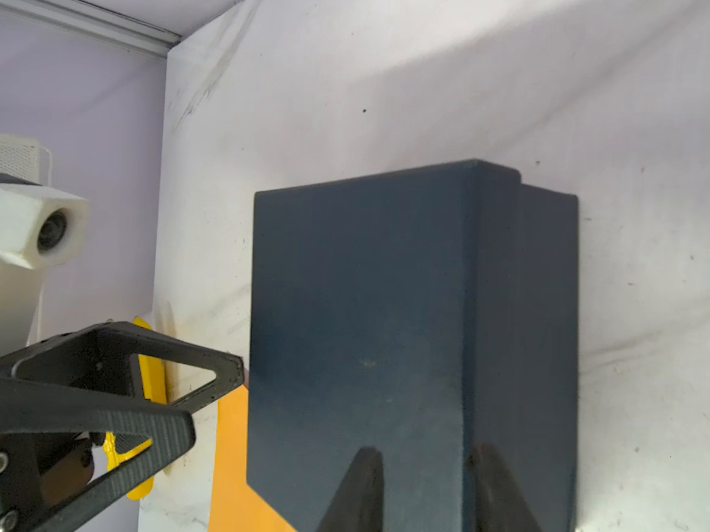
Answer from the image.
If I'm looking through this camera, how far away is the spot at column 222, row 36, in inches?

Looks like 18 inches.

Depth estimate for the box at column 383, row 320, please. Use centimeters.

Close to 13 centimeters.

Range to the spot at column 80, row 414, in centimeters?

Approximately 18 centimeters.

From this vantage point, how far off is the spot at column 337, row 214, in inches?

I'd say 6 inches.

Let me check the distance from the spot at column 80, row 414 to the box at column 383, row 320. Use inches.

They're about 5 inches apart.

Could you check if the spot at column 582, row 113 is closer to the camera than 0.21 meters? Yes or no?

yes

